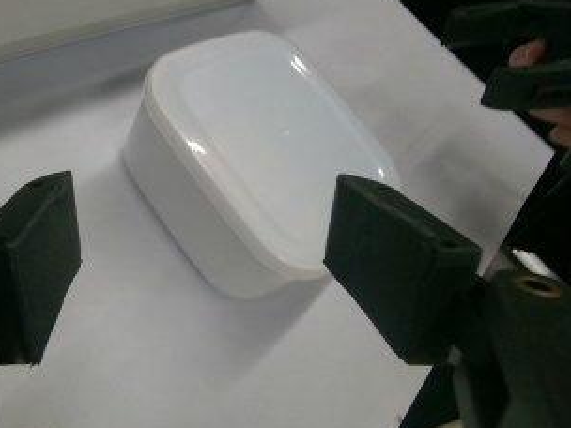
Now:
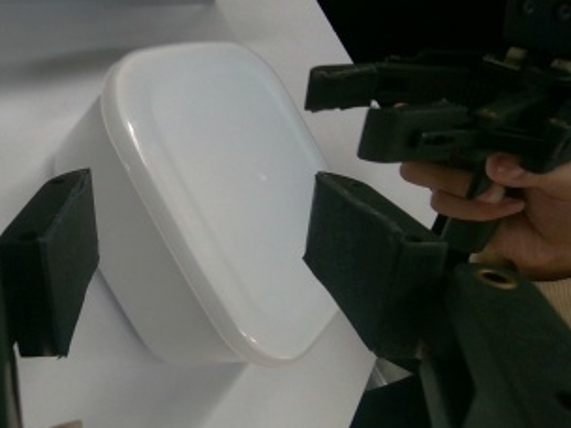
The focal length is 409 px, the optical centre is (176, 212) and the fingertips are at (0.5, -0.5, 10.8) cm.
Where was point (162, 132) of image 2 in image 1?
[193, 111]
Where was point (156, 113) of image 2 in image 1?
[188, 97]
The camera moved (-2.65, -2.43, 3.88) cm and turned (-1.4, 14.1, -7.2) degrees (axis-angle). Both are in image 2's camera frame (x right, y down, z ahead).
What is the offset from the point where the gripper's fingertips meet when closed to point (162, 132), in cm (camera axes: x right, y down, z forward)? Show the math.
In image 1: (193, 111)
Lens distortion: small
Corrected for the turn = (193, 111) rotated by (1.4, -14.1, 7.2) degrees = (105, 95)
Disparity in x = 105 - 162 = -57 px
Pixels from centre = 105 - 176 = -71 px
Depth = (focal length * move right - pixels from centre * move ahead) / disparity = (409 * (-2.65) - (-71) * 3.88) / (-57) = (-1083.85 - (-275.48)) / (-57) = -808.37 / (-57) = 14.2 cm
Right of the camera = (x - centre x) * depth / focal length = (162 - 176) * 14.2 / 409 = -0.5 cm
Down from the camera = (y - centre y) * depth / focal length = (132 - 212) * 14.2 / 409 = -2.8 cm
From the fingertips = (right, down, depth) - fingertips = (-0.5, -2.8, 14.2) - (0.5, -0.5, 10.8) = (-1.0, -2.3, 3.4) cm
Would closing now pinch that exact spot? no
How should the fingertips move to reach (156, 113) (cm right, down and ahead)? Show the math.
In image 1: (188, 97)
Lens distortion: small
Corrected for the turn = (188, 97) rotated by (1.4, -14.1, 7.2) degrees = (102, 80)
Disparity in x = 102 - 156 = -54 px
Pixels from centre = 102 - 176 = -74 px
Depth = (focal length * move right - pixels from centre * move ahead) / disparity = (409 * (-2.65) - (-74) * 3.88) / (-54) = (-1083.85 - (-287.12)) / (-54) = -796.73 / (-54) = 14.8 cm
Right of the camera = (x - centre x) * depth / focal length = (156 - 176) * 14.8 / 409 = -0.7 cm
Down from the camera = (y - centre y) * depth / focal length = (113 - 212) * 14.8 / 409 = -3.6 cm
From the fingertips = (right, down, depth) - fingertips = (-0.7, -3.6, 14.8) - (0.5, -0.5, 10.8) = (-1.2, -3.1, 4.0) cm
Would closing now pinch that exact spot? no
